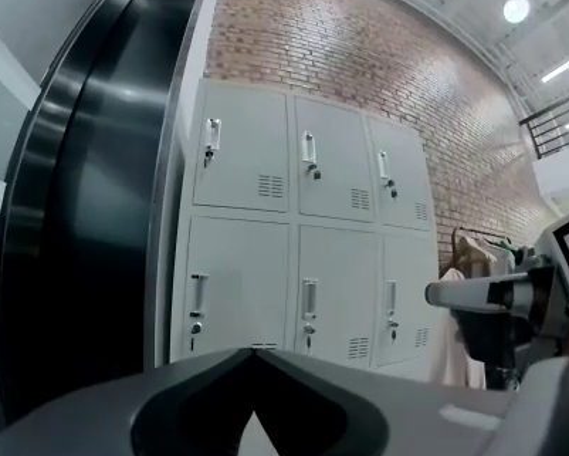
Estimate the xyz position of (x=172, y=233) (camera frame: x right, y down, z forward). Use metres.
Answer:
(-0.246, 0.009, 0.430)

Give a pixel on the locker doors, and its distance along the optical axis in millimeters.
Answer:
(241, 152), 536 millimeters

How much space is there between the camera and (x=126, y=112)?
0.295m

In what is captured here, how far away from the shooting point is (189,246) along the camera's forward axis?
0.435m

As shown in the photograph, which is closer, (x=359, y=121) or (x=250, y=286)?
(x=250, y=286)

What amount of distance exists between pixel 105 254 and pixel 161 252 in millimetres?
117

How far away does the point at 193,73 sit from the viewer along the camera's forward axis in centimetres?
57.5

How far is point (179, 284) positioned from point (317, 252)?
338mm

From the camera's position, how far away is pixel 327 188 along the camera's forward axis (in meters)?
0.596

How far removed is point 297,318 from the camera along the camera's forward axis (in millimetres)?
489

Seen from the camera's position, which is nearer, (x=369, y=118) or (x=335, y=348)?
(x=335, y=348)

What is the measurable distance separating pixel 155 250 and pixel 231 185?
0.259 meters

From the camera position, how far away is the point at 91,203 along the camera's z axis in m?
0.245

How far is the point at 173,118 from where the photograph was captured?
364 millimetres

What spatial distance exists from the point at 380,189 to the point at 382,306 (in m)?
0.341

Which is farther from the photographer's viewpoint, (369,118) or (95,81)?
(369,118)

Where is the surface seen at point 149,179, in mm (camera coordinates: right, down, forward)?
(-209, -82, 294)

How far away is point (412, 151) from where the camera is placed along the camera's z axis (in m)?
0.764
